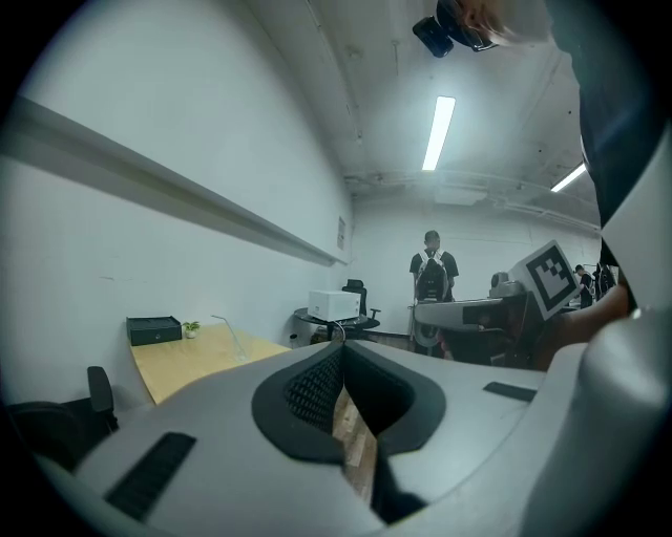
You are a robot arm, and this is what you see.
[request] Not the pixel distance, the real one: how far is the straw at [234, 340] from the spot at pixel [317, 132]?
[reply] Just about 222 cm.
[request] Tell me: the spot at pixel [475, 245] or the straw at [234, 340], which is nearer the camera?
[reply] Pretty sure it's the straw at [234, 340].
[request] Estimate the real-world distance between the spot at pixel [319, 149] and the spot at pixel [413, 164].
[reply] Best guess: 153 cm.
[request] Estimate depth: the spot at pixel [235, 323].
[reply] That's 98 cm.
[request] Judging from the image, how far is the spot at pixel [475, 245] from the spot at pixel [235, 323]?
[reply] I get 391 cm.
